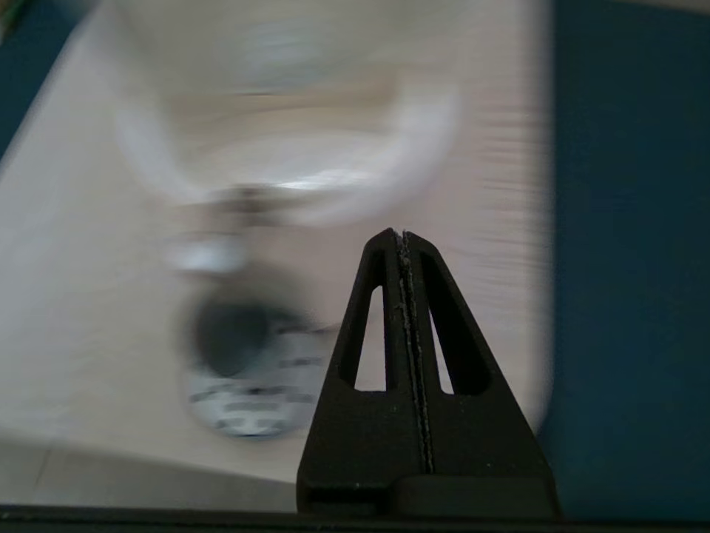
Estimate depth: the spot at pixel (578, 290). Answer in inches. 34.3in
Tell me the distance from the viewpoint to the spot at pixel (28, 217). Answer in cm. 55.6cm
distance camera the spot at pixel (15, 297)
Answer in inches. 20.2in
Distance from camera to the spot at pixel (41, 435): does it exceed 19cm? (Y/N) Y
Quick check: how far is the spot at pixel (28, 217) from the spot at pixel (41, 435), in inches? 10.1in
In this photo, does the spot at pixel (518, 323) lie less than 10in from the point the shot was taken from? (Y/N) N
